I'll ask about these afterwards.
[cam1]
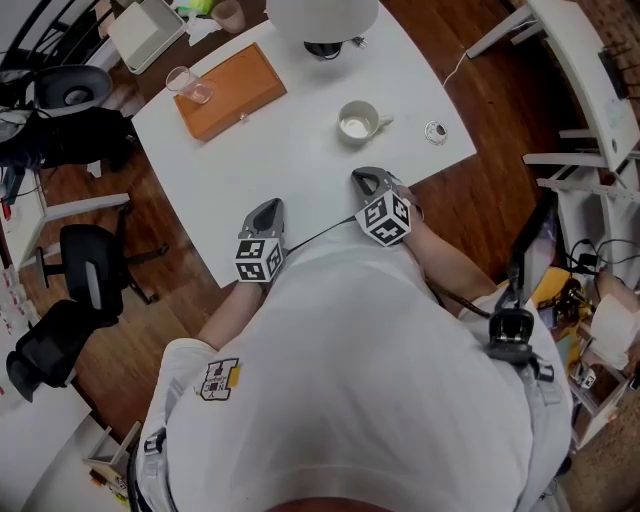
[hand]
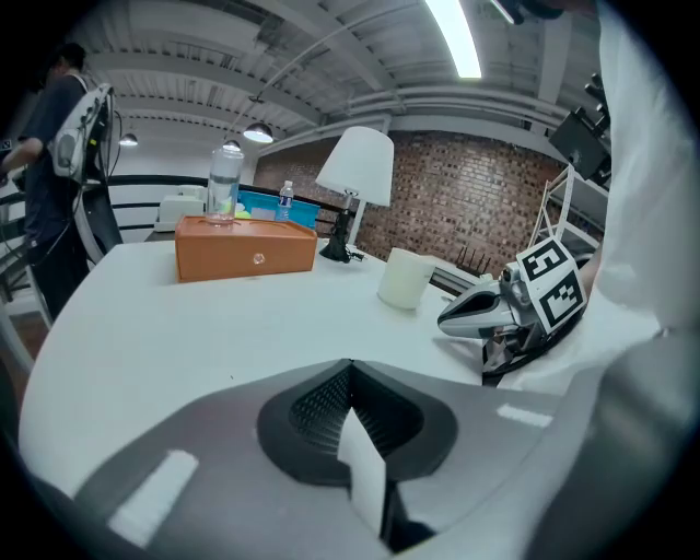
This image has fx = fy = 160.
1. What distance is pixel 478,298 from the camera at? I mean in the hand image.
212 mm.
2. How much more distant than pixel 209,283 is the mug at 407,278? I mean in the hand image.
76 mm.
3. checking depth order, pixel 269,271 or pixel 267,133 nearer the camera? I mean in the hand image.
Pixel 269,271.
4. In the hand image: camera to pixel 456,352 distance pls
215 mm.
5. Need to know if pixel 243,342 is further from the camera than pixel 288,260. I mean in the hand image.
No.
